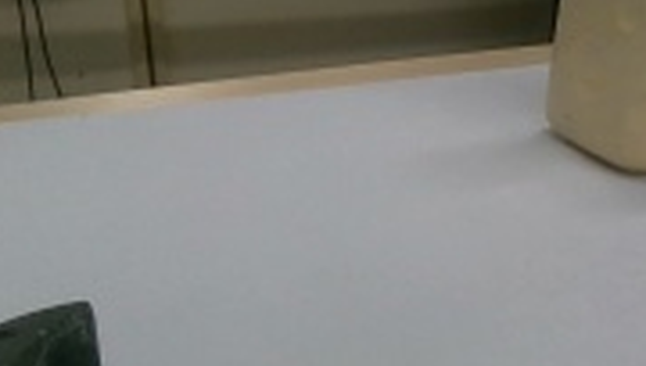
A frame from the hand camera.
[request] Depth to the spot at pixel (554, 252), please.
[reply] Around 31.0cm.
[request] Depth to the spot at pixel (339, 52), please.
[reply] Around 174.8cm.
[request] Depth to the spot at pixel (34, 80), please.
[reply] Around 148.7cm.
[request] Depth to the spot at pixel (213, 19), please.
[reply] Around 160.2cm.
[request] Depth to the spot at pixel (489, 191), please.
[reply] Around 35.9cm.
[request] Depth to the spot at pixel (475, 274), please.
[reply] Around 29.4cm.
